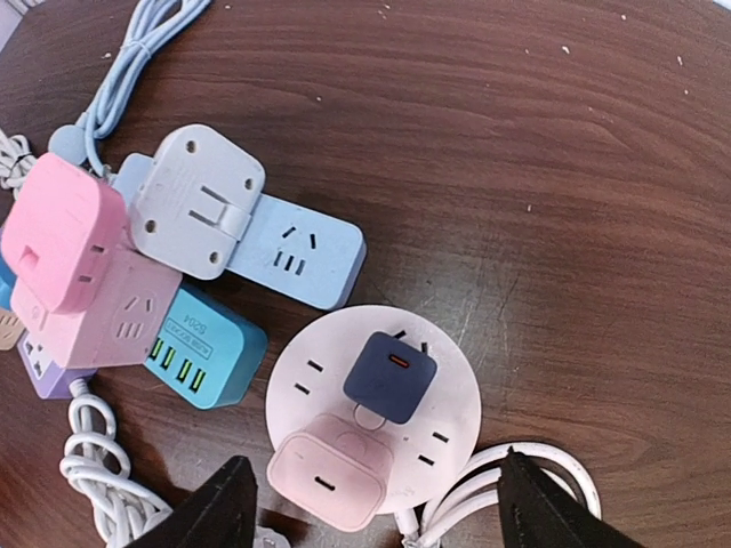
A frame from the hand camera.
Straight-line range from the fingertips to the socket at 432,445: 3.1 inches.
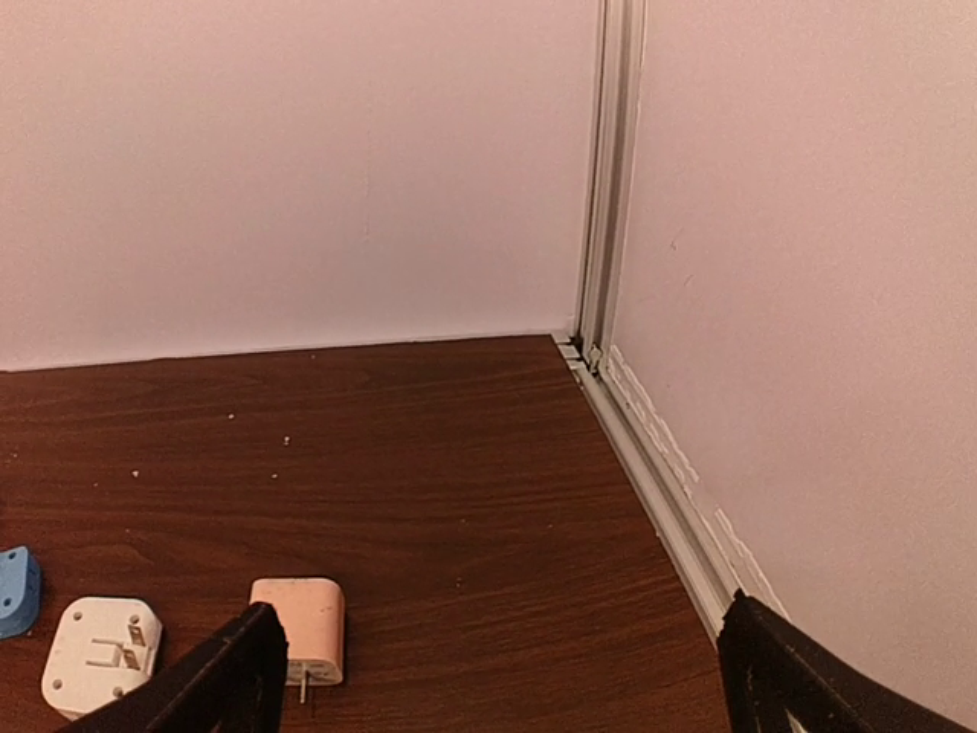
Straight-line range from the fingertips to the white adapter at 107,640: 8.3 inches.
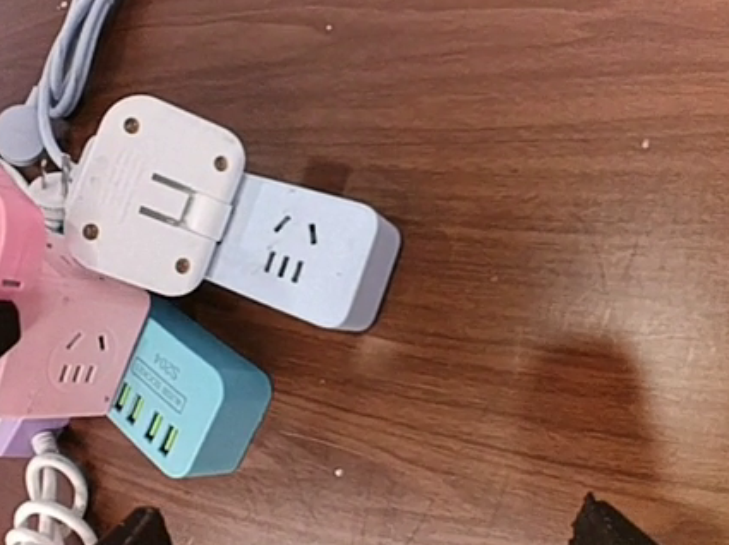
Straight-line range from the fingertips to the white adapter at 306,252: 4.7 inches.
